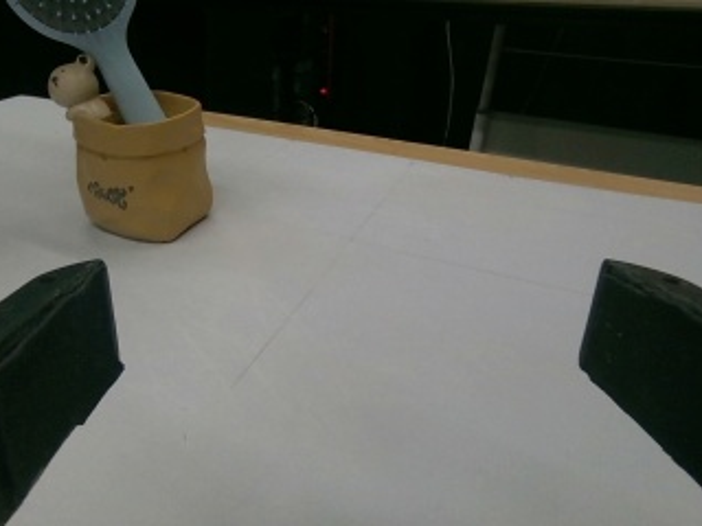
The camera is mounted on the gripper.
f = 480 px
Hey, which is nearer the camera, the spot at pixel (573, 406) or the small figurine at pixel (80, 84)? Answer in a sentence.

Of the small figurine at pixel (80, 84) and the spot at pixel (573, 406), the one nearer the lens is the spot at pixel (573, 406).

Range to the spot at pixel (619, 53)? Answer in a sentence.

The camera is separated from the spot at pixel (619, 53) by 56.3 in.

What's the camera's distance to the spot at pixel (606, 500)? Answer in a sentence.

The spot at pixel (606, 500) is at a depth of 6.6 in.

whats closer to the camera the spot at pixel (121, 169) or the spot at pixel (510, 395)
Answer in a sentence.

Measured from the camera, the closer of the spot at pixel (121, 169) and the spot at pixel (510, 395) is the spot at pixel (510, 395).

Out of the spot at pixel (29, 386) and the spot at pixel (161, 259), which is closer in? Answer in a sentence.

Of the spot at pixel (29, 386) and the spot at pixel (161, 259), the one in front from the camera's view is the spot at pixel (29, 386).

